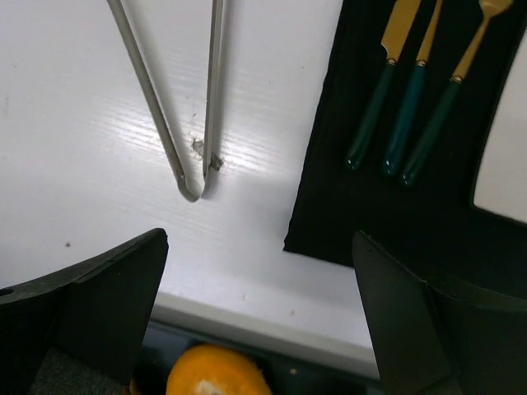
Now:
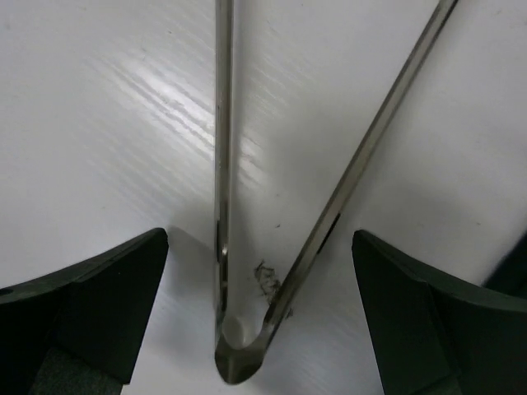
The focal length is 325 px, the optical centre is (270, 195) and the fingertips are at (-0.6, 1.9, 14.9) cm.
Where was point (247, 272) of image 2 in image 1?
[188, 148]
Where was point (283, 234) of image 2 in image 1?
[199, 118]
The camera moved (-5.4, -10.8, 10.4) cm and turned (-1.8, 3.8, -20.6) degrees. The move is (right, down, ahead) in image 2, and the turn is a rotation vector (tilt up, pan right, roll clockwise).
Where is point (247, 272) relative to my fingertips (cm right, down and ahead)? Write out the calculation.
Same point in image 1: (188, 148)
Lens distortion: small
Corrected for the turn = (188, 148) rotated by (1.8, -3.8, 20.6) degrees = (189, 106)
Shift in y = 106 - 272 = -166 px
Pixels from centre = 106 - 195 = -89 px
Depth = (focal length · move down - pixels from centre · move ahead) / shift = (325 · (-10.8) - (-89) · 10.4) / (-166) = (-3510 - (-925.6)) / (-166) = -2584.4 / (-166) = 15.6 cm
Right of the camera = (x - centre x) · depth / focal length = (247 - 270) · 15.6 / 325 = -1.1 cm
Down from the camera = (y - centre y) · depth / focal length = (272 - 195) · 15.6 / 325 = 3.7 cm
Offset = (right, down, depth) - fingertips = (-1.1, 3.7, 15.6) - (-0.6, 1.9, 14.9) = (-0.5, 1.8, 0.7) cm
Would the fingertips close on that exact spot? maybe
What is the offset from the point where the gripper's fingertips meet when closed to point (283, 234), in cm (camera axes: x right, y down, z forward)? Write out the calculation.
Same point in image 1: (199, 118)
Lens distortion: small
Corrected for the turn = (199, 118) rotated by (1.8, -3.8, 20.6) degrees = (210, 82)
Shift in y = 82 - 234 = -152 px
Pixels from centre = 82 - 195 = -113 px
Depth = (focal length · move down - pixels from centre · move ahead) / shift = (325 · (-10.8) - (-113) · 10.4) / (-152) = (-3510 - (-1175.2)) / (-152) = -2334.8 / (-152) = 15.4 cm
Right of the camera = (x - centre x) · depth / focal length = (283 - 270) · 15.4 / 325 = 0.6 cm
Down from the camera = (y - centre y) · depth / focal length = (234 - 195) · 15.4 / 325 = 1.8 cm
Offset = (right, down, depth) - fingertips = (0.6, 1.8, 15.4) - (-0.6, 1.9, 14.9) = (1.2, -0.1, 0.5) cm
Would the fingertips close on that exact spot? yes
